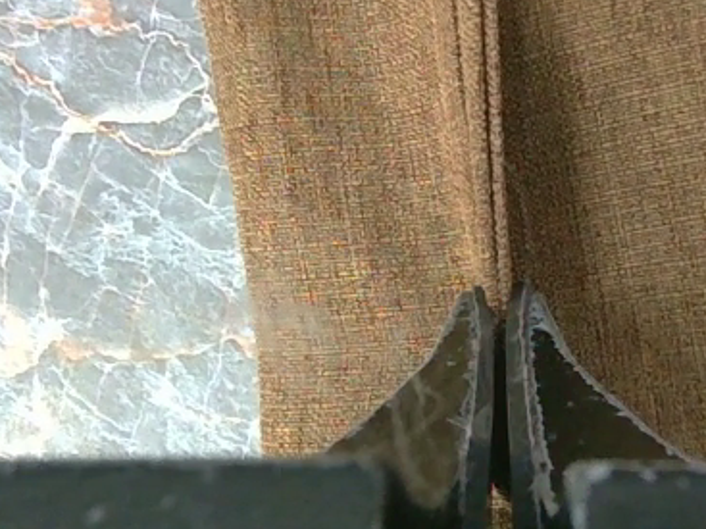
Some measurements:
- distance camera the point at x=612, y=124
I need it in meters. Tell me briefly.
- The point at x=612, y=124 sits 0.149 m from the camera.
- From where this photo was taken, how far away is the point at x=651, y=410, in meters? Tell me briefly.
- The depth of the point at x=651, y=410 is 0.150 m.
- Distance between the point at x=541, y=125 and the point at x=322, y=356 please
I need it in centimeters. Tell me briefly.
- Going straight from the point at x=541, y=125 to the point at x=322, y=356 covers 6.6 cm.
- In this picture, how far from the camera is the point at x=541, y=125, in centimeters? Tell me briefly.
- The estimated depth of the point at x=541, y=125 from the camera is 15.5 cm.
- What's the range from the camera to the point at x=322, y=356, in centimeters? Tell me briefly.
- In this image, the depth of the point at x=322, y=356 is roughly 17.8 cm.
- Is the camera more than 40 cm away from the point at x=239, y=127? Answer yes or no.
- no
